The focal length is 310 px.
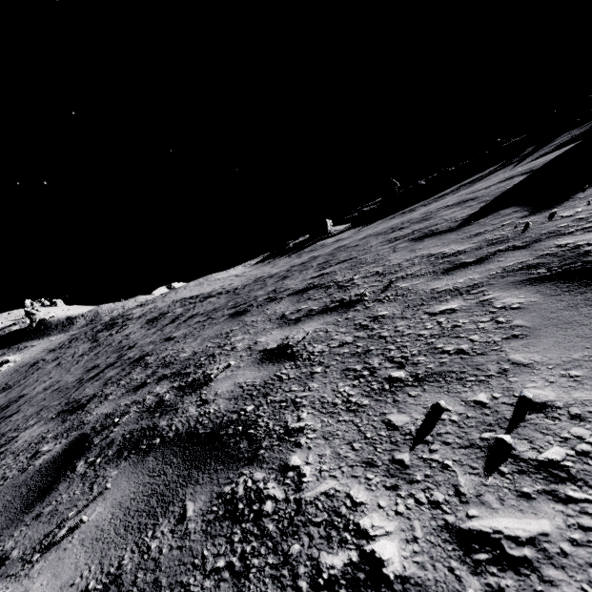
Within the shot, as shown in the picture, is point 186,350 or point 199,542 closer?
point 199,542

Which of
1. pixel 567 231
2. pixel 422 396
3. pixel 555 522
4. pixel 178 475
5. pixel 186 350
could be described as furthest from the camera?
pixel 186 350

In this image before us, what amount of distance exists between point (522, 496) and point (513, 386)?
0.49m

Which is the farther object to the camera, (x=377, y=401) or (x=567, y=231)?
(x=567, y=231)

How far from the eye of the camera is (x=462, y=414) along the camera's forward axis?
3.76ft

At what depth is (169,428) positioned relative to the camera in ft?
7.24

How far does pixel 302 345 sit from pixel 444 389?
4.98ft

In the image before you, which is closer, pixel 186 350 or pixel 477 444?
pixel 477 444

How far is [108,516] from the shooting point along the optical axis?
4.91 feet

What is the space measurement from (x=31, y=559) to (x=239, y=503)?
112 cm

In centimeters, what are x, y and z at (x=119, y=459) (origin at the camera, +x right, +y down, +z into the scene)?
(-119, 111, 206)

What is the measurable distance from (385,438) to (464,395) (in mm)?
376

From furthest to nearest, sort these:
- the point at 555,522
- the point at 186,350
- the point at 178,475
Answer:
the point at 186,350 → the point at 178,475 → the point at 555,522

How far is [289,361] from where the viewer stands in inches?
97.3

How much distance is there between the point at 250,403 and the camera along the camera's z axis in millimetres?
2024

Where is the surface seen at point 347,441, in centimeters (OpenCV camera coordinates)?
(22, 61, 127)

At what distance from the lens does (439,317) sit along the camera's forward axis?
206 cm

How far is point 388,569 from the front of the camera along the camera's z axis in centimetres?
76

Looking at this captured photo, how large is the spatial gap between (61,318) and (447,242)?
62.8 meters

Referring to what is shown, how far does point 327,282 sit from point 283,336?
7.68ft

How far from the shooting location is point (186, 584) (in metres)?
0.96

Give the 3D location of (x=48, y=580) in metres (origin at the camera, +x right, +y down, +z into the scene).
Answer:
(-1.01, 1.16, 1.25)

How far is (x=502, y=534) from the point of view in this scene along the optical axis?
2.38ft
